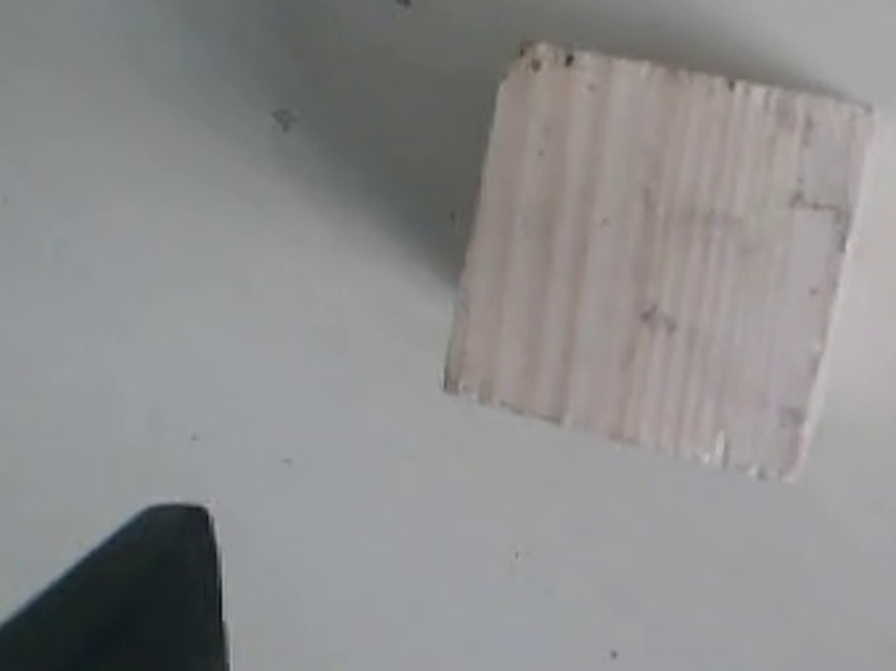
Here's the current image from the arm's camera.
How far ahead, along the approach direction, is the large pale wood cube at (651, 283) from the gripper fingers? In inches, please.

2.2

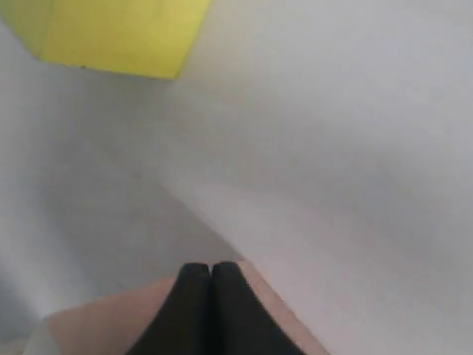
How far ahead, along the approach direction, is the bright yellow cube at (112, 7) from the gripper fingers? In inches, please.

2.8

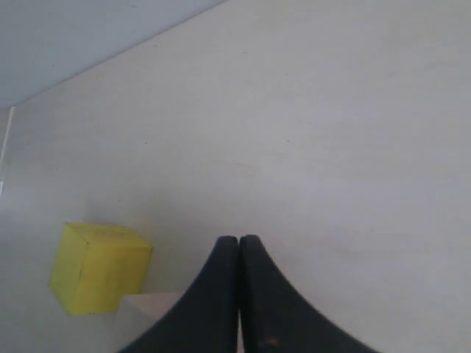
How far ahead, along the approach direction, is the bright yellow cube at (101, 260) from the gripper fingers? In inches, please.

6.2

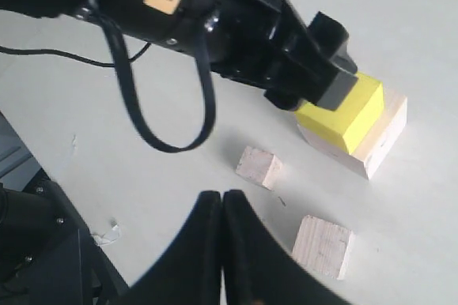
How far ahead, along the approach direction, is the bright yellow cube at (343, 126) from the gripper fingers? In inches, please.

8.5

